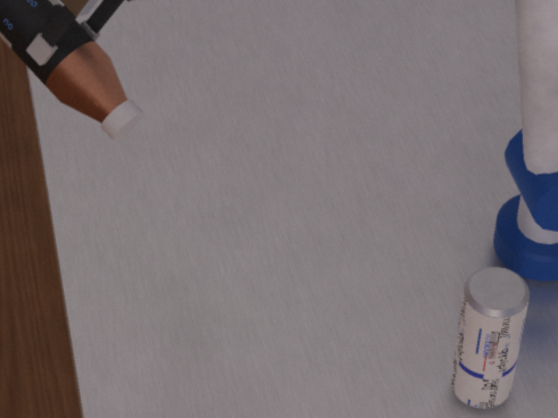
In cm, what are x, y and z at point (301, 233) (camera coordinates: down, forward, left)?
(2.4, 127.9, -2.2)

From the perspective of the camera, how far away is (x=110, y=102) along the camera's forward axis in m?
0.942

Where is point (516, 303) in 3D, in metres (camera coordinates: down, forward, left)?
(0.075, 1.043, -0.189)

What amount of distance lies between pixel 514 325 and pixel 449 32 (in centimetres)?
52.2

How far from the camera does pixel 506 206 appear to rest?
125.2cm

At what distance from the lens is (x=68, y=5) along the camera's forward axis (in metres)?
0.896

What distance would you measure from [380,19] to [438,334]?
0.452 meters

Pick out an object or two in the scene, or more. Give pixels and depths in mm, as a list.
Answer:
- can [489,336]: 1058 mm
- bottle [75,51]: 937 mm

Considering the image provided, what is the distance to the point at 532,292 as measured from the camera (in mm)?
1224

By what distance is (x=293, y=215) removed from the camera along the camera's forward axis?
1.296 meters

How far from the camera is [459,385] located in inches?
44.31

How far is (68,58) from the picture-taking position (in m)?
0.935

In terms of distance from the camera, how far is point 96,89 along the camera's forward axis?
93.8 cm
